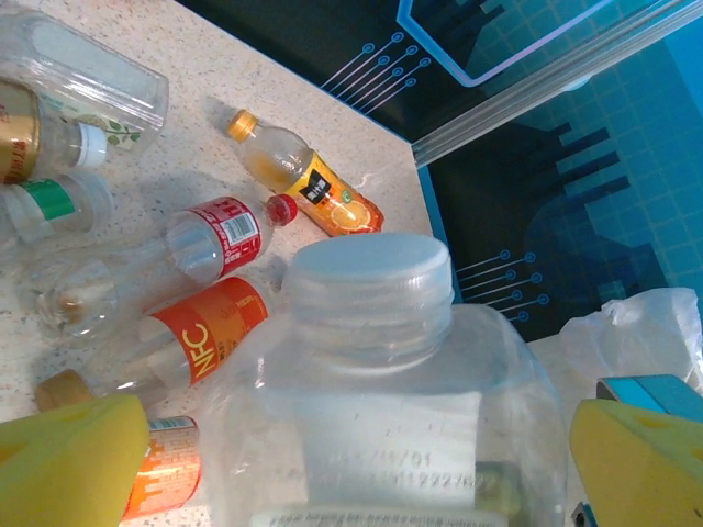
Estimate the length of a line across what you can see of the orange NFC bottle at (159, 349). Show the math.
Actual size ≈ 5.3 cm
Edge pixels: (143, 316), (179, 388)
Size in the image = √((179 - 143)² + (388 - 316)²) = 80 px
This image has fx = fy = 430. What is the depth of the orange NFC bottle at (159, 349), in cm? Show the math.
Depth = focal length · actual size / size in the image = 430 · 5.3 / 80 = 28.5 cm
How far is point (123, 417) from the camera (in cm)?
8.5
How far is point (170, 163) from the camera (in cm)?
38.9
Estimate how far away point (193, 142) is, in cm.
41.8
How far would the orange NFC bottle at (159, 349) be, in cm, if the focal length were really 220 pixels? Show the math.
Depth = focal length · actual size / size in the image = 220 · 5.3 / 80 = 14.6 cm
